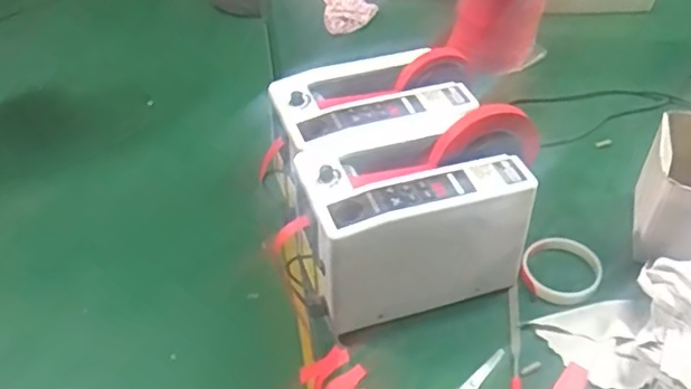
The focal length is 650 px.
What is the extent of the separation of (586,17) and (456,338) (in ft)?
2.503

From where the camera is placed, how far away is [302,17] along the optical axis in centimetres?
110.5

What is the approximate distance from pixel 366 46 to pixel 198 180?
835 millimetres

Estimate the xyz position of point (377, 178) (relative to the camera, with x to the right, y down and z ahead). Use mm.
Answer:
(32, -16, 652)

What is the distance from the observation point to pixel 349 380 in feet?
2.034

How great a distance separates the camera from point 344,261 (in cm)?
59.2

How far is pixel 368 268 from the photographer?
0.609 m

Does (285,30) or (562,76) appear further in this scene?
(285,30)

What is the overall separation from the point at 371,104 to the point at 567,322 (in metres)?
0.309

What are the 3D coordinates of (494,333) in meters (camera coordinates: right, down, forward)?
(0.150, 0.140, 0.649)

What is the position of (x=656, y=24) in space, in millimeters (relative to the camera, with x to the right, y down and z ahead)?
(539, -295, 1111)

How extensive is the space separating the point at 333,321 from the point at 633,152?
1.541ft

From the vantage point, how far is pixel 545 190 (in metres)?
0.786

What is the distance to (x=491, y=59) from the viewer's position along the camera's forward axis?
3.114ft

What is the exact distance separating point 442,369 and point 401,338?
5.1cm

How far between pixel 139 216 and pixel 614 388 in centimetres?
145.5

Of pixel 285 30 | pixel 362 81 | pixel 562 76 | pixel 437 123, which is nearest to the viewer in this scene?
pixel 437 123

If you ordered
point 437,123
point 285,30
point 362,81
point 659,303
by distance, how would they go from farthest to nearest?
point 285,30
point 362,81
point 437,123
point 659,303

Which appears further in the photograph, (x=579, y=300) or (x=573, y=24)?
(x=573, y=24)

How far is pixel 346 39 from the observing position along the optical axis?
3.660ft

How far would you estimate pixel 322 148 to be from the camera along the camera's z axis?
65.6 cm

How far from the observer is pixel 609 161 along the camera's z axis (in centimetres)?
81.8

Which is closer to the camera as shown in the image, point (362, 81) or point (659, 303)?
point (659, 303)
